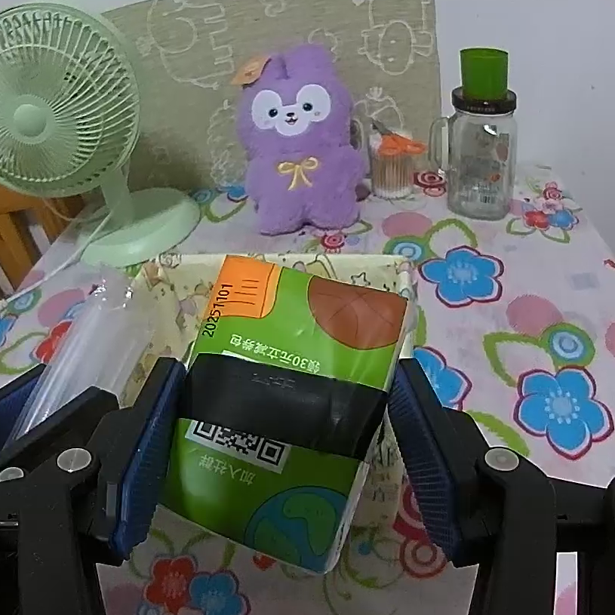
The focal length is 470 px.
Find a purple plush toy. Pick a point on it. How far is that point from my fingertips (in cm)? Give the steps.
Where the fingertips would meet: pixel (290, 380), depth ≈ 12.9 cm
Purple plush toy: pixel (292, 121), depth ≈ 50.1 cm
Forward = object depth - fingertip depth = 50.1 - 12.9 = 37.2 cm
Right of the fingertips ≈ 0.5 cm
Down from the fingertips ≈ -18.1 cm
Straight-line distance = √(forward² + right² + down²) = √(37.2² + 0.5² + (-18.1)²) = 41.4 cm
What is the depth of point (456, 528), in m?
0.064
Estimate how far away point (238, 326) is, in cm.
11.4
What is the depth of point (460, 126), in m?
0.456
